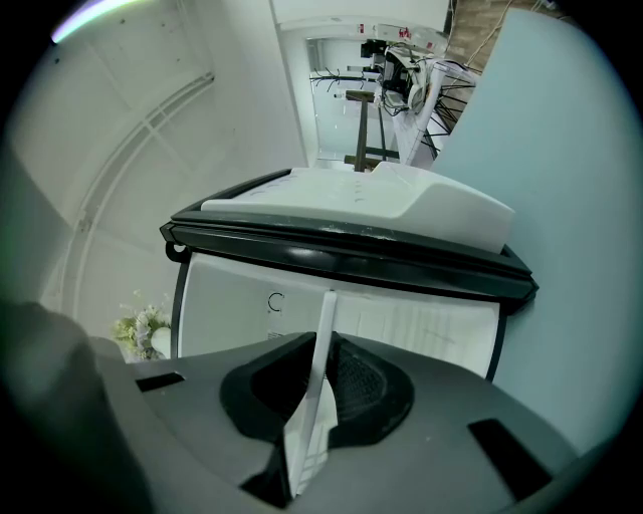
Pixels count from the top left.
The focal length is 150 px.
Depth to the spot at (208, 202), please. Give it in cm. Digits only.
15.2

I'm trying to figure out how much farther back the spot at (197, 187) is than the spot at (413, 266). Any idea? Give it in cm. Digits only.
182.1

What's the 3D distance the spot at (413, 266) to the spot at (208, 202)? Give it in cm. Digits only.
22.5

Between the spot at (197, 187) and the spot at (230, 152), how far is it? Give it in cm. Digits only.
102.5

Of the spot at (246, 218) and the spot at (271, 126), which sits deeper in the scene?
spot at (271, 126)

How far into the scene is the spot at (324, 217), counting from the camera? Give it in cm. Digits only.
13.0

